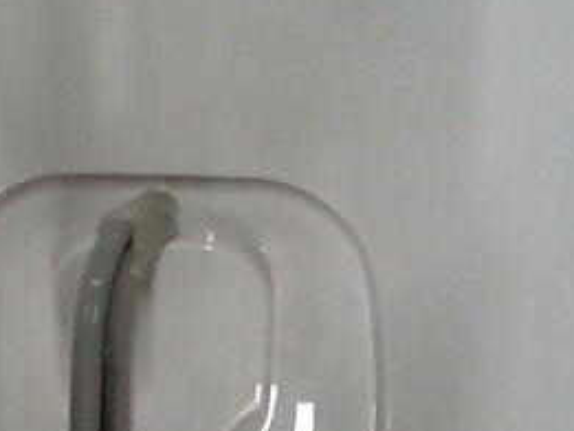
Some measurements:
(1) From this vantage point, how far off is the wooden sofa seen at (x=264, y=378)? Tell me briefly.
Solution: I don't see any wooden sofa in this image.
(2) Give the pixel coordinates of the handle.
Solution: (x=100, y=368)
